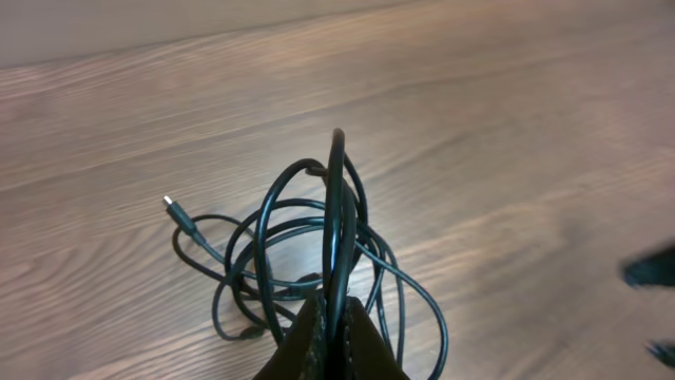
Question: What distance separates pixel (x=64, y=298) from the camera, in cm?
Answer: 34.0 cm.

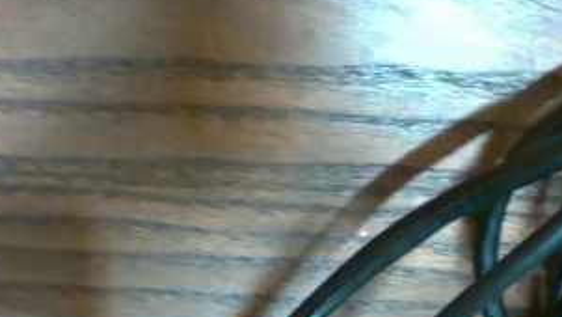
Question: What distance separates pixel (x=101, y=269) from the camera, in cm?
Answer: 11.5 cm.

